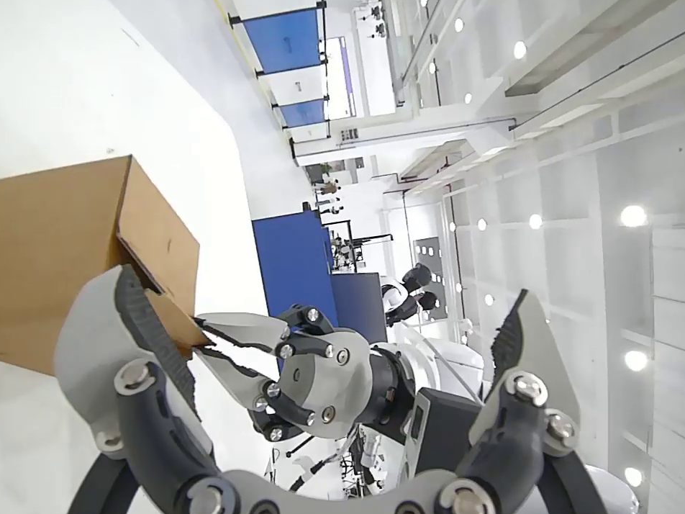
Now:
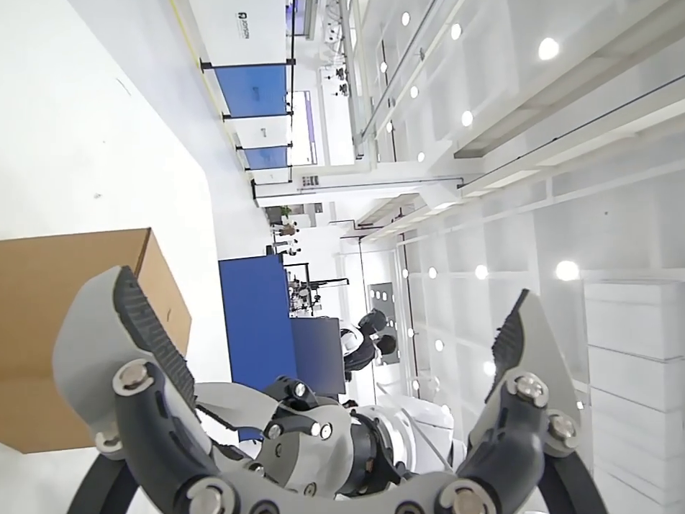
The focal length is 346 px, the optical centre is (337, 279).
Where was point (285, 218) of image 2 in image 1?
[326, 176]
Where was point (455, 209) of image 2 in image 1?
[507, 153]
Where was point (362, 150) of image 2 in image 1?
[403, 97]
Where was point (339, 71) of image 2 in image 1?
[375, 10]
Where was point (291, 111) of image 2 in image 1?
[325, 60]
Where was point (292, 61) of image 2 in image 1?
[323, 4]
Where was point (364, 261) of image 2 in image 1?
[409, 216]
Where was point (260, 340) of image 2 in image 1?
[301, 296]
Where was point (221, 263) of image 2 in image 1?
[256, 222]
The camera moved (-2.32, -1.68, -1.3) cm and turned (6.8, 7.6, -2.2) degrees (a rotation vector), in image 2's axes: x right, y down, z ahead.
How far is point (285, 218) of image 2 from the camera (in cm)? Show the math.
Same point in image 1: (326, 176)
Lens distortion: small
Corrected for the turn = (326, 176) rotated by (-6.8, -7.6, 2.2) degrees = (284, 217)
Disparity in x = 284 − 285 = -1 px, too small to triangulate
Estimated depth ≈ 748.3 cm
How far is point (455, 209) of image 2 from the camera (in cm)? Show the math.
Same point in image 1: (507, 153)
Lens distortion: small
Corrected for the turn = (507, 153) rotated by (-6.8, -7.6, 2.2) degrees = (452, 208)
Disparity in x = 452 − 455 = -3 px, too small to triangulate
Estimated depth ≈ 685.3 cm
